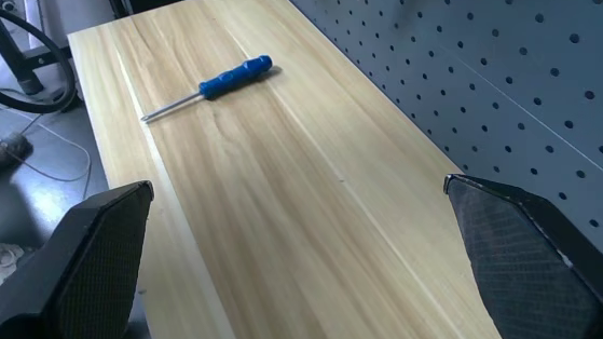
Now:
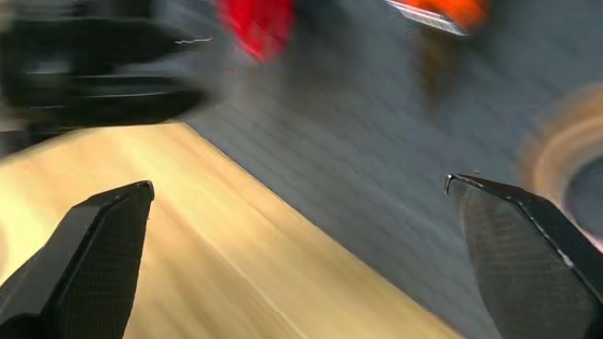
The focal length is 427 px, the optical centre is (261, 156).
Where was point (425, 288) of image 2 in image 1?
hidden
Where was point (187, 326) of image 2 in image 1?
[267, 204]
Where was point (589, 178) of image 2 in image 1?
out of view
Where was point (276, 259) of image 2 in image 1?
[367, 153]
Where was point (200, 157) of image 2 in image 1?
[297, 38]
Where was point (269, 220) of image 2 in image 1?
[364, 113]
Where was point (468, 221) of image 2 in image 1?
on the gripper
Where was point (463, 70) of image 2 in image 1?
out of view
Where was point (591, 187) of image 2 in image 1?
out of view
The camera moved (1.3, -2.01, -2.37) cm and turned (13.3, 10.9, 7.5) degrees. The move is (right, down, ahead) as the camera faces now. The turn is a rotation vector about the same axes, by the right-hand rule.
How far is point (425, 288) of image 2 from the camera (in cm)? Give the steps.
Same point in image 1: hidden, so can't triangulate
Estimated depth ≈ 35.6 cm
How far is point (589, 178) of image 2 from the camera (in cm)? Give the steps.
Same point in image 1: out of view, so can't triangulate
Estimated depth ≈ 21.1 cm
